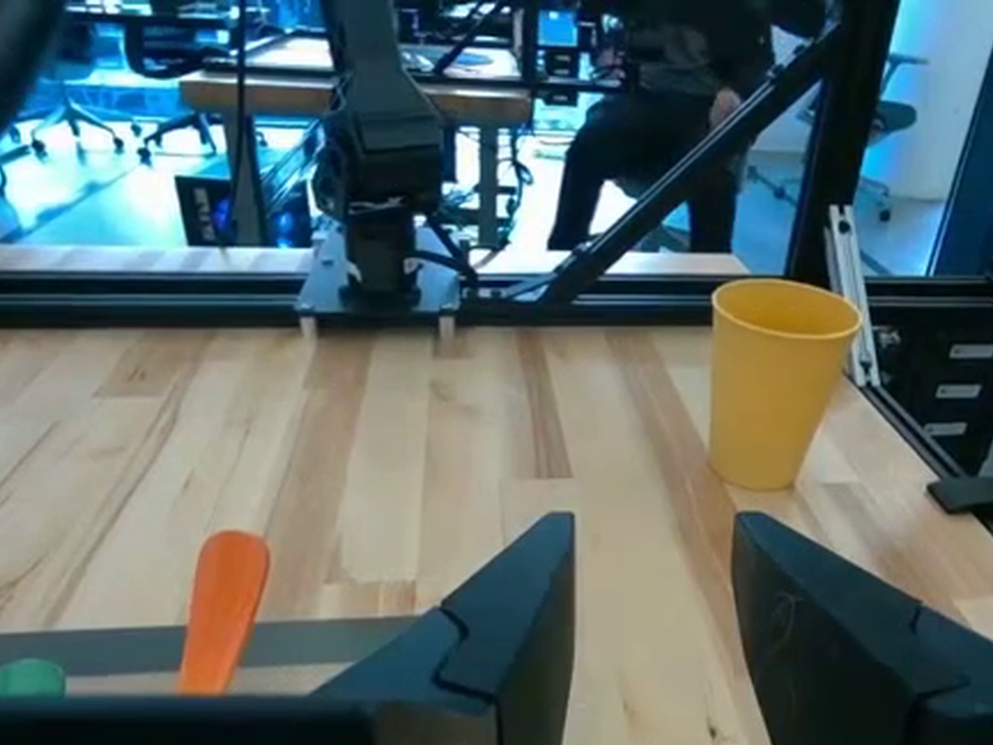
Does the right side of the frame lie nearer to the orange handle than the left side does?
no
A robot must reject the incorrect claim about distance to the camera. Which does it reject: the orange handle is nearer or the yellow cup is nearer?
the yellow cup is nearer
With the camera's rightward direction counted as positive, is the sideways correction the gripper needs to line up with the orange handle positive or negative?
negative
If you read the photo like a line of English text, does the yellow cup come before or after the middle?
after
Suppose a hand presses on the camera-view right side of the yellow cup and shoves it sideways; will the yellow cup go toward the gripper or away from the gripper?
toward the gripper
